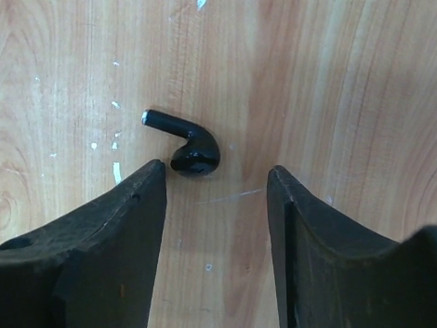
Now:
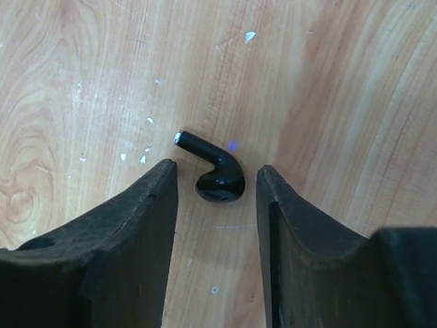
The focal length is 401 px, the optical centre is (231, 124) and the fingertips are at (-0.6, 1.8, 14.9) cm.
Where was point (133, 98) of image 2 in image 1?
[94, 85]
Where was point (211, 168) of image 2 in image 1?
[184, 142]
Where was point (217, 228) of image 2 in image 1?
[200, 203]
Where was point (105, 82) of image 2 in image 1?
[63, 72]
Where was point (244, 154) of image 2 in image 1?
[214, 124]
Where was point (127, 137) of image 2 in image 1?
[95, 126]
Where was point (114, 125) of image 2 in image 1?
[80, 115]
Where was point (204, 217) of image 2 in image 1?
[185, 195]
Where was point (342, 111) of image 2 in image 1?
[306, 67]
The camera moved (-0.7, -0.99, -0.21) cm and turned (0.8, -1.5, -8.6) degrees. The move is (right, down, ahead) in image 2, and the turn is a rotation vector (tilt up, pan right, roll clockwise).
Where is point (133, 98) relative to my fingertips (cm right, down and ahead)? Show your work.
In image 1: (94, 85)
Lens distortion: small
Corrected for the turn = (94, 85) rotated by (-0.8, 1.5, 8.6) degrees = (113, 72)
Shift in y = 72 - 98 = -26 px
Pixels from centre = 72 - 124 = -52 px
Depth = (focal length * move down - pixels from centre * move ahead) / shift = (401 * (-0.99) - (-52) * (-0.21)) / (-26) = (-396.99 - 10.92) / (-26) = -407.91 / (-26) = 15.7 cm
Right of the camera = (x - centre x) * depth / focal length = (133 - 231) * 15.7 / 401 = -3.8 cm
Down from the camera = (y - centre y) * depth / focal length = (98 - 124) * 15.7 / 401 = -1.0 cm
Offset = (right, down, depth) - fingertips = (-3.8, -1.0, 15.7) - (-0.6, 1.8, 14.9) = (-3.2, -2.8, 0.8) cm
If I closed now, would that point be between the fingertips? no
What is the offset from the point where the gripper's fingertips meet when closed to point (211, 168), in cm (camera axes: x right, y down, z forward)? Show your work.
In image 1: (184, 142)
Lens distortion: small
Corrected for the turn = (184, 142) rotated by (-0.8, 1.5, 8.6) degrees = (192, 141)
Shift in y = 141 - 168 = -27 px
Pixels from centre = 141 - 124 = 17 px
Depth = (focal length * move down - pixels from centre * move ahead) / shift = (401 * (-0.99) - 17 * (-0.21)) / (-27) = (-396.99 - (-3.57)) / (-27) = -393.42 / (-27) = 14.6 cm
Right of the camera = (x - centre x) * depth / focal length = (211 - 231) * 14.6 / 401 = -0.7 cm
Down from the camera = (y - centre y) * depth / focal length = (168 - 124) * 14.6 / 401 = 1.6 cm
Offset = (right, down, depth) - fingertips = (-0.7, 1.6, 14.6) - (-0.6, 1.8, 14.9) = (-0.1, -0.2, -0.3) cm
If I closed now, would that point be between the fingertips? yes
